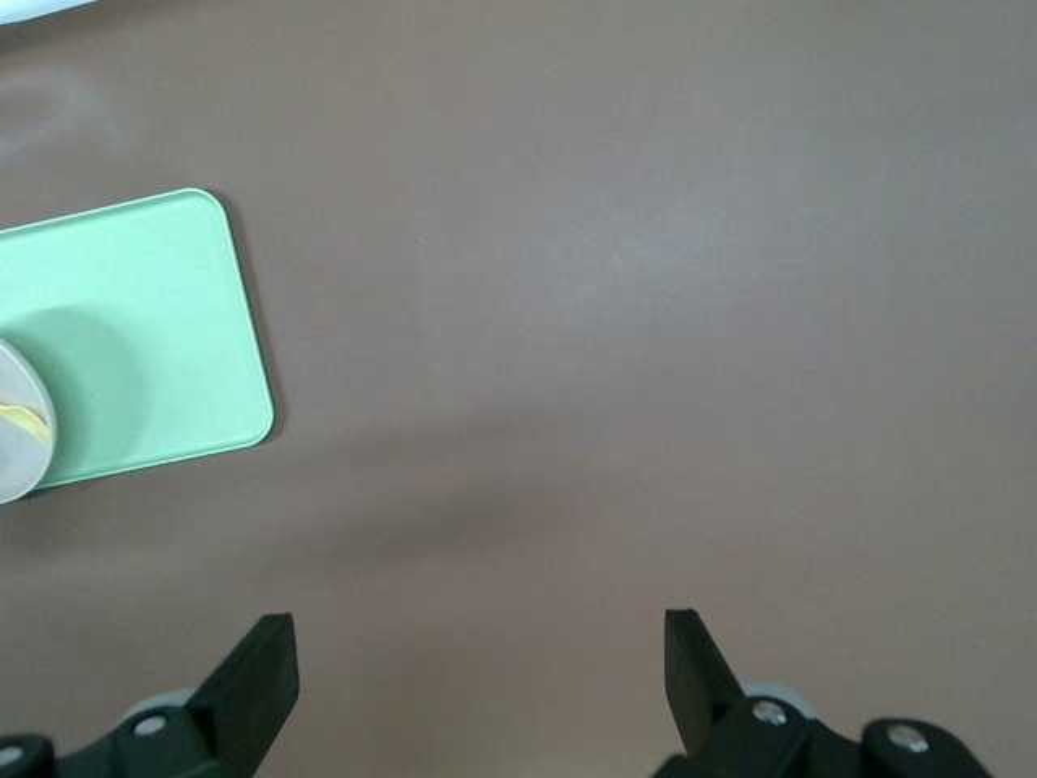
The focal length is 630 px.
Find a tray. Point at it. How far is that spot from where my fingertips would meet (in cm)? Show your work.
Where the fingertips would meet: at (481, 619), depth ≈ 16.4 cm
Tray: at (123, 303), depth ≈ 64.2 cm
Forward = object depth - fingertip depth = 64.2 - 16.4 = 47.8 cm
Right of the fingertips ≈ -40.1 cm
Down from the fingertips ≈ -15.0 cm
Straight-line distance = √(forward² + right² + down²) = √(47.8² + (-40.1)² + (-15.0)²) = 64.2 cm
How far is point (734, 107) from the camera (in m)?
0.596
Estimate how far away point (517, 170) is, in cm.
61.3
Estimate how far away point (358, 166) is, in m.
0.619
